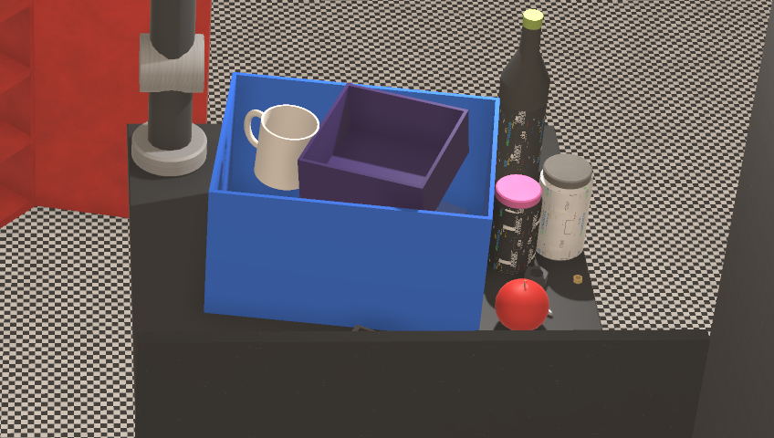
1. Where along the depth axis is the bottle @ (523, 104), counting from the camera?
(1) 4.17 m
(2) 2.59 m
1
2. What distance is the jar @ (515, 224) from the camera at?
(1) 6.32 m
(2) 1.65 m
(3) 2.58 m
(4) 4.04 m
4
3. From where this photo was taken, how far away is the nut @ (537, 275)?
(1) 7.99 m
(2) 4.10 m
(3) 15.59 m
2
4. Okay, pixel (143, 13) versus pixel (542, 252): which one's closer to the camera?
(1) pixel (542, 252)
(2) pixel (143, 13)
1
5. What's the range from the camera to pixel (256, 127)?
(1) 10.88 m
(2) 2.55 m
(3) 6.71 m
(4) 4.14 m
4
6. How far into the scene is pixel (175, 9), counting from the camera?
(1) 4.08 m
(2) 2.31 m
1
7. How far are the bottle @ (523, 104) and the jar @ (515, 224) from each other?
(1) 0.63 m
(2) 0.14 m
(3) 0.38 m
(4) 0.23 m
4
